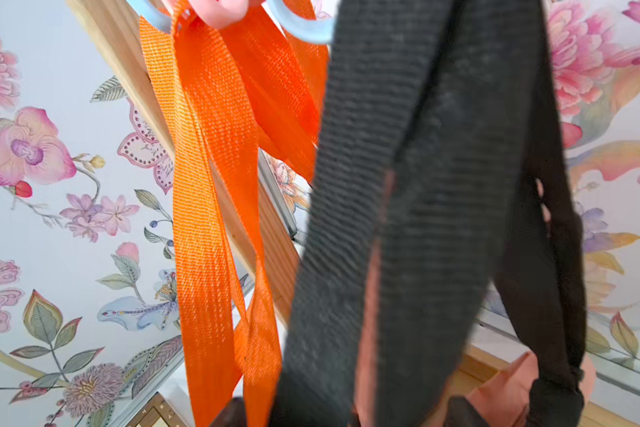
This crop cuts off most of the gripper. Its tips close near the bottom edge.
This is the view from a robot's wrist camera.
axial distance tip to the orange strap at (239, 82): 0.09 m
the orange strap at (239, 82) lateral offset from jaws: Left by 0.04 m
Wrist camera up/down from the tool axis toward the orange strap at (239, 82): Up
